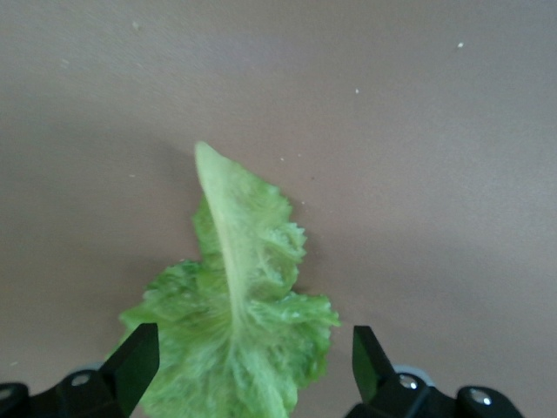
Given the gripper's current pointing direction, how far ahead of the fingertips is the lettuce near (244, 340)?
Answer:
I'd say 0.005 metres.
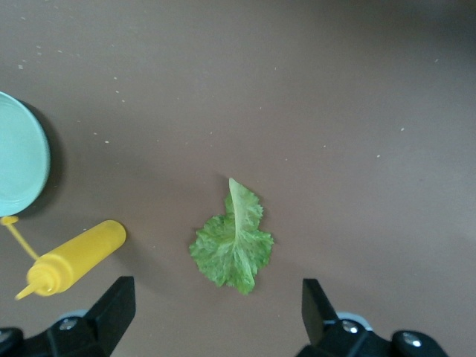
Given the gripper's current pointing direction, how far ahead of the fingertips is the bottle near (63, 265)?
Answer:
I'd say 0.154 metres.
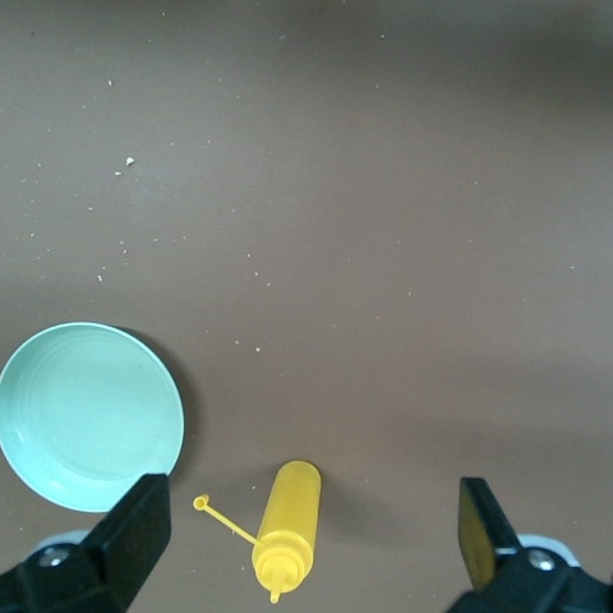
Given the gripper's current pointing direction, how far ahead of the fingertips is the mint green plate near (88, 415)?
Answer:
I'd say 0.350 metres.
